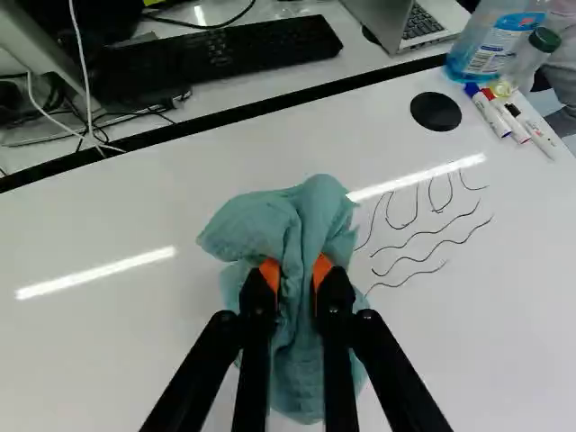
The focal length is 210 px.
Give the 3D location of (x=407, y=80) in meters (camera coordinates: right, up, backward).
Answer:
(0.212, 0.270, -0.401)

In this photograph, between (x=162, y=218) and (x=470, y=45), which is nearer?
(x=162, y=218)

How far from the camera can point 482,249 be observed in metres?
0.299

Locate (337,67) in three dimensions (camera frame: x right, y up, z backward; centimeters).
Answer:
(8.2, 29.8, -40.6)

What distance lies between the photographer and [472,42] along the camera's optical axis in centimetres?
34.1

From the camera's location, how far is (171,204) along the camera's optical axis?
320 mm

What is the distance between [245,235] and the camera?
168 millimetres

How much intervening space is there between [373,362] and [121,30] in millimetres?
678

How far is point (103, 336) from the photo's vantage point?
0.262 metres

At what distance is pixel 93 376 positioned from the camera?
0.247m

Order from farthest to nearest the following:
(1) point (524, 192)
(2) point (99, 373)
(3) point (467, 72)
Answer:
(3) point (467, 72), (1) point (524, 192), (2) point (99, 373)

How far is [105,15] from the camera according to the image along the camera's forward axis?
40.2cm

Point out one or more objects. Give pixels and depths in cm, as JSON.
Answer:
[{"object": "green towel", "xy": [262, 225], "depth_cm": 16.2}, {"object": "marker pens", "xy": [518, 131], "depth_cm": 34.7}, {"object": "counter", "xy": [108, 352], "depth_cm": 25.6}]

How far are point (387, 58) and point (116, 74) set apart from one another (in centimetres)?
48.9

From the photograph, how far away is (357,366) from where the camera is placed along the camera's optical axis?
149 millimetres

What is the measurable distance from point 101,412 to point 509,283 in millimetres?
534

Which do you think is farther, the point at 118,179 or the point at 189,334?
the point at 118,179

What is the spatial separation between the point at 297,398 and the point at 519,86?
1.933ft
